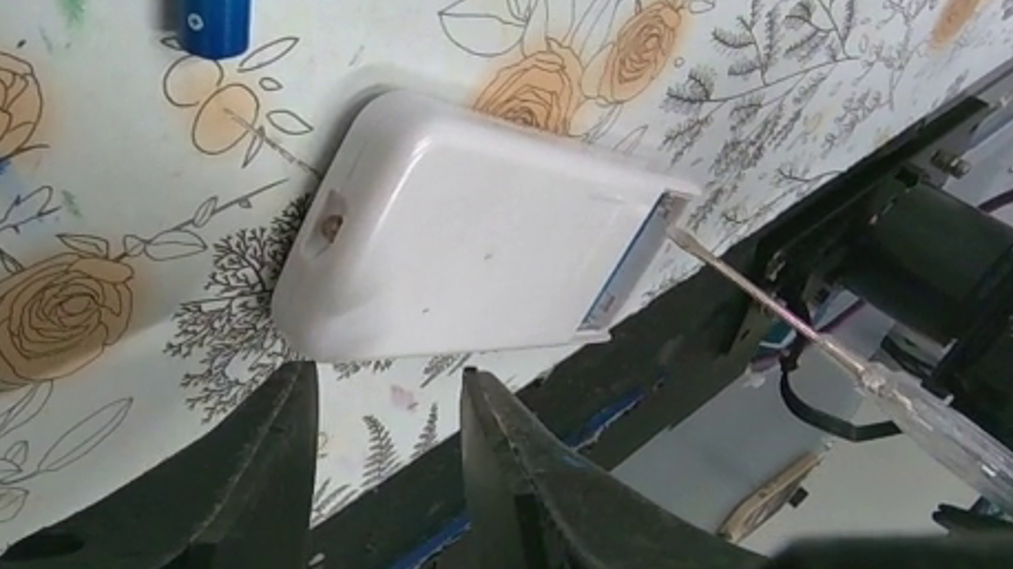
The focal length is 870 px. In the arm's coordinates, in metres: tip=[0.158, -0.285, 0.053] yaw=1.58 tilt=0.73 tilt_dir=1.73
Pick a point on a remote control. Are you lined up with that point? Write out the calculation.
Remote control: at (470, 229)
Spot straight below the gripper: (315, 318)
Gap right in the picture ≈ 0.035 m
Gap up in the picture ≈ 0.004 m
Picture right, in the arm's axes = (cos(yaw), sin(yaw)) = (cos(1.58), sin(1.58)) = (-0.009, 1.000)
Picture up, in the arm's axes = (-sin(yaw), cos(yaw)) = (-1.000, -0.009)
Move = gap right * picture right + gap up * picture up = 0.035 * (-0.009, 1.000) + 0.004 * (-1.000, -0.009) = (-0.004, 0.035) m
Target = tip + move = (0.158, -0.285) + (-0.004, 0.035) = (0.154, -0.250) m
Distance to move = sqrt((-0.004)^2 + 0.035^2) = 0.035 m
Lined up (within 0.02 m)? 0.035 >= 0.02, so no
